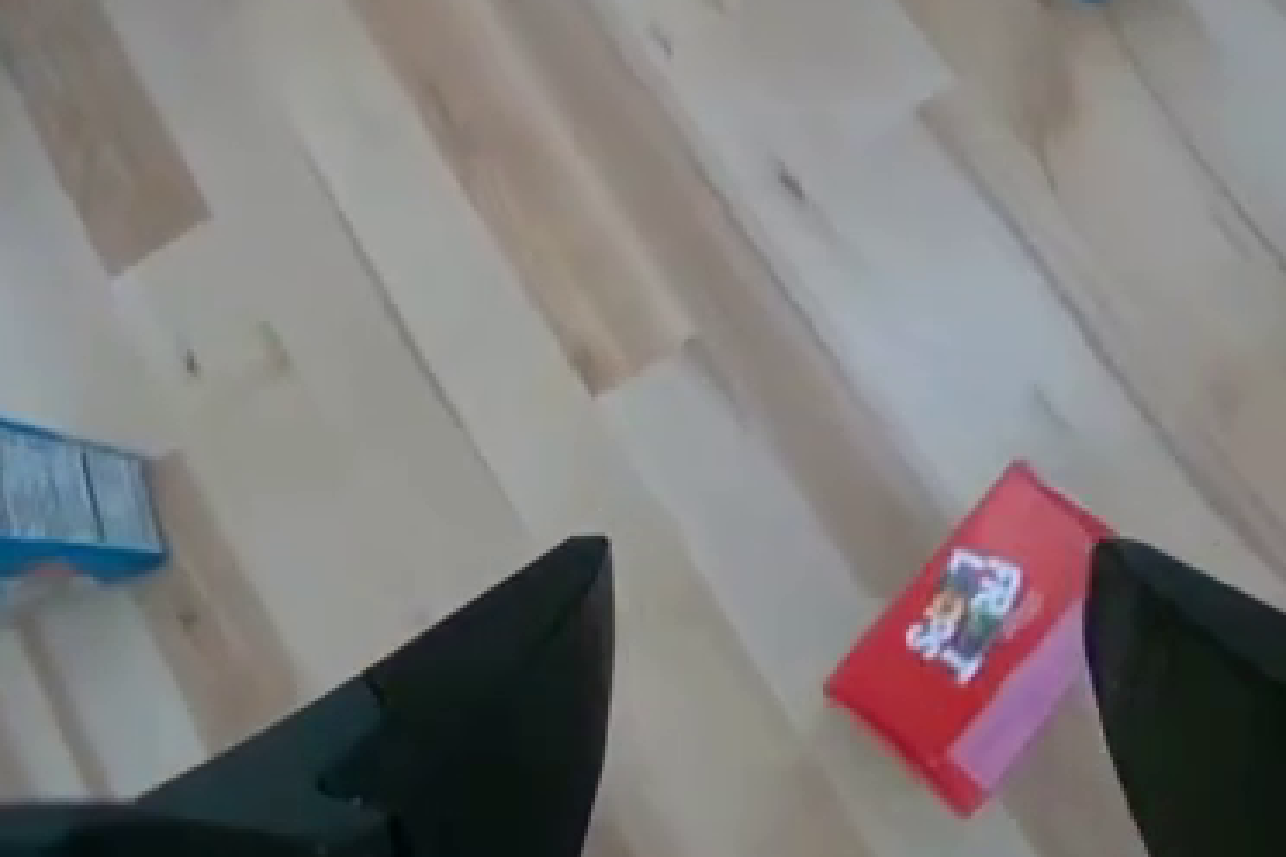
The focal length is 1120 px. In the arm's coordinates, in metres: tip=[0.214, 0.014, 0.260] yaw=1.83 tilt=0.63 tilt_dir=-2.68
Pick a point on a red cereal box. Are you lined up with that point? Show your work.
Red cereal box: pixel (959, 672)
Going straight down, the gripper lands at: (899, 648)
Offset right in the image ≈ 0.013 m
Offset up in the image ≈ -0.006 m
Image right, in the arm's axes = (cos(yaw), sin(yaw)) = (cos(1.83), sin(1.83)) = (-0.256, 0.967)
Image up, in the arm's axes = (-sin(yaw), cos(yaw)) = (-0.967, -0.256)
Move = offset right · image right + offset up · image up = 0.013 · (-0.256, 0.967) + (-0.006) · (-0.967, -0.256) = (0.002, 0.014) m
Target = tip + move = (0.214, 0.014) + (0.002, 0.014) = (0.216, 0.028) m
Length of the move = √(0.002² + 0.014²) = 0.014 m
Lined up (within 0.02 m)? 0.014 < 0.02, so yes
